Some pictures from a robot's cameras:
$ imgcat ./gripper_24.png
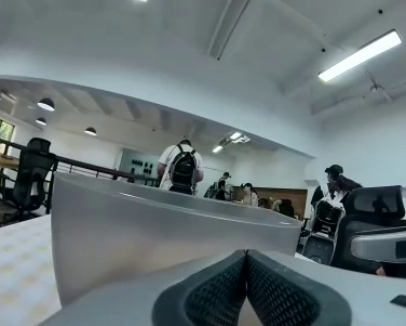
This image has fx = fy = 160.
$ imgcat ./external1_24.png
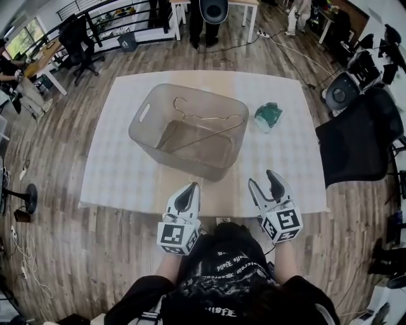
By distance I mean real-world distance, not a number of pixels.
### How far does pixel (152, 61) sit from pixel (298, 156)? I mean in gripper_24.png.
around 14.3ft

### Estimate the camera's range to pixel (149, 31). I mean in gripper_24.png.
around 9.6ft

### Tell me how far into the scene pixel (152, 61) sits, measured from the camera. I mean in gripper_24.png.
around 9.7ft

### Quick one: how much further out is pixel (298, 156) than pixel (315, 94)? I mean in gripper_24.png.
around 3.7ft

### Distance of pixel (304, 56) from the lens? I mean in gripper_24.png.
around 8.1ft

